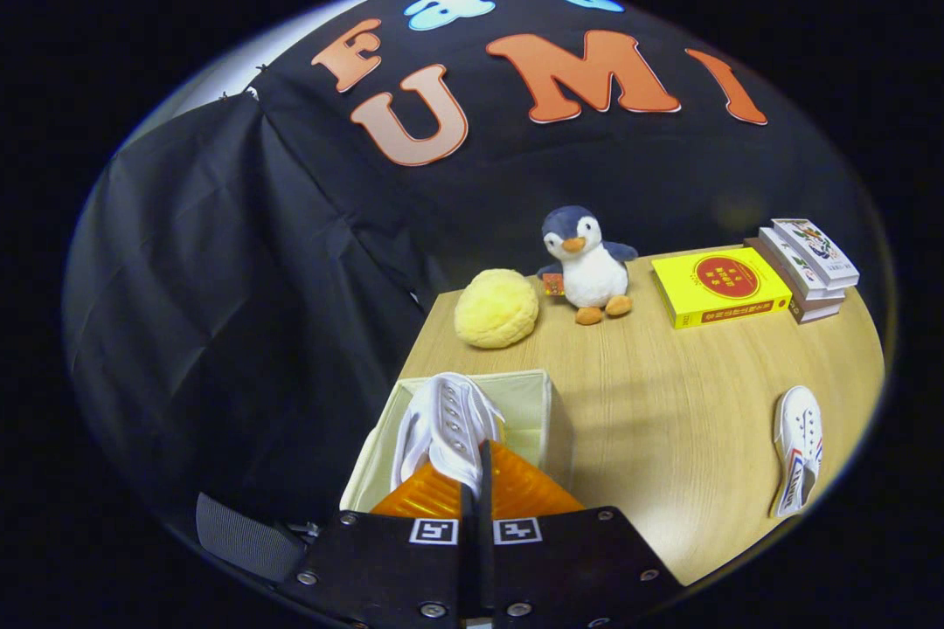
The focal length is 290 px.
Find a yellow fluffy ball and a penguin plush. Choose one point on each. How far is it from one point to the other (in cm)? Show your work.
Yellow fluffy ball: at (498, 302), depth ≈ 47.1 cm
Penguin plush: at (592, 259), depth ≈ 43.4 cm
Difference across the image ≈ 17.5 cm
Depth difference = 47.1 − 43.4 = 3.7 cm
Distance = √(difference across the image² + depth difference²) = √(17.5² + 3.7²) = 17.9 cm
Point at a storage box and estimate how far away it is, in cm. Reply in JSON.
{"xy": [522, 391], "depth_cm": 27.8}
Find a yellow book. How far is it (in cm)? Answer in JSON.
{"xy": [700, 302], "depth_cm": 36.0}
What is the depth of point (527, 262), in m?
0.817
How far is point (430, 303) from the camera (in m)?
1.060
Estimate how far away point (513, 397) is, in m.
0.287
